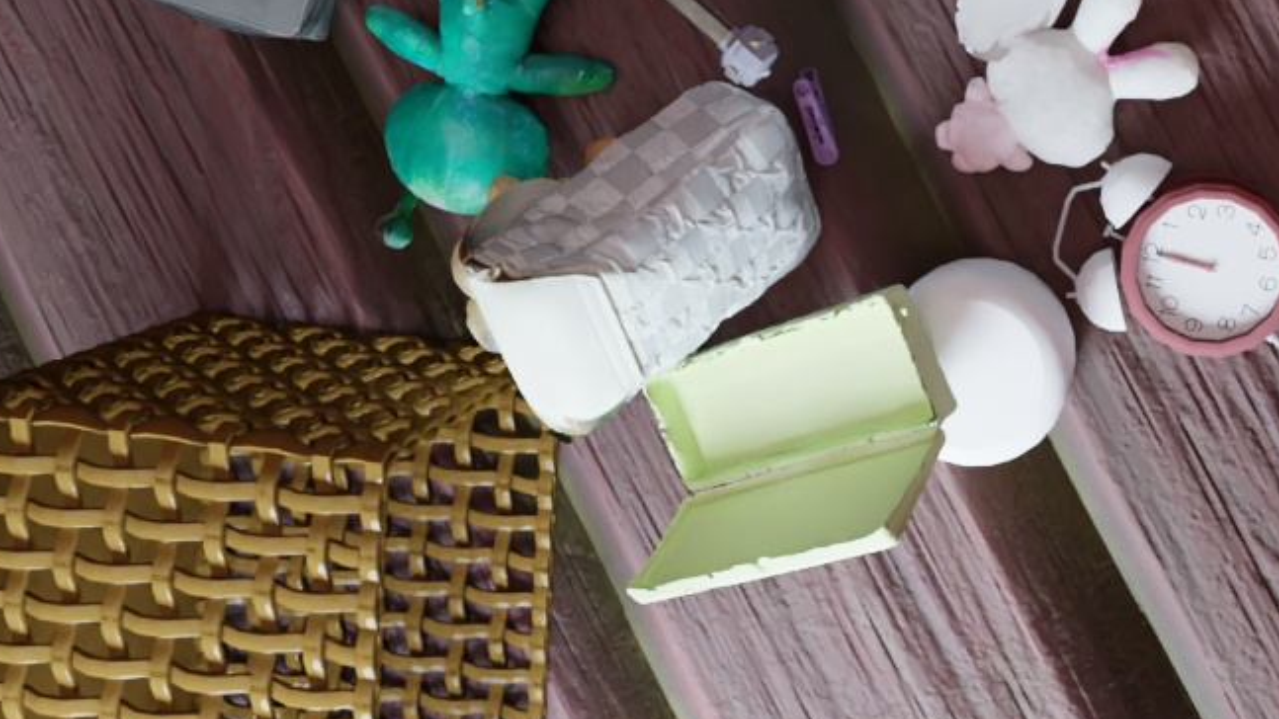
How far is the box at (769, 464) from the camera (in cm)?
86.4
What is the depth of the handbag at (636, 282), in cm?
87.8
